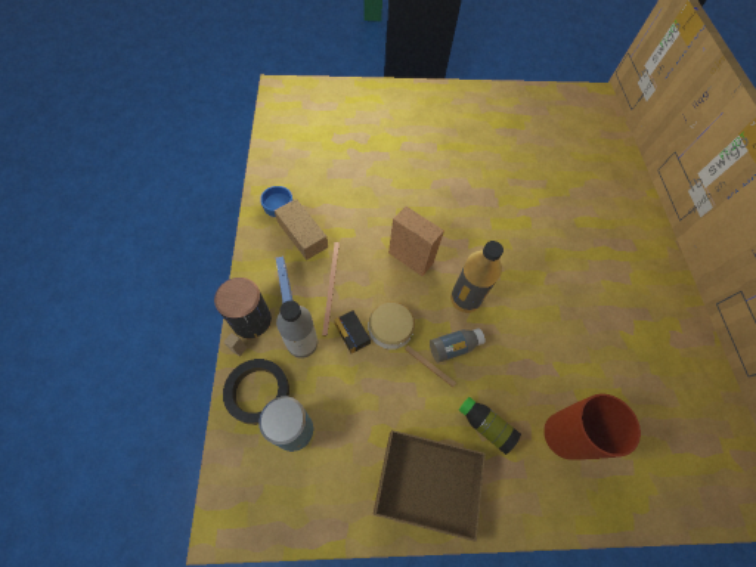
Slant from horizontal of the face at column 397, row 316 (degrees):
0
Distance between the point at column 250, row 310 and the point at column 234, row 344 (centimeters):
7.5
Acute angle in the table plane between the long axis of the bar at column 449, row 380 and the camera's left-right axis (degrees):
39
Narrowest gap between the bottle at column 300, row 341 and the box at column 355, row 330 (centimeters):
4.0
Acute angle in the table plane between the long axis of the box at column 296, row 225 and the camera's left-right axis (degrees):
53
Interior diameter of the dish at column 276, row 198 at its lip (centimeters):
6.0
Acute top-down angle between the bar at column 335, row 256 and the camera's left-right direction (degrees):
86
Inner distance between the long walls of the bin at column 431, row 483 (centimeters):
11.5
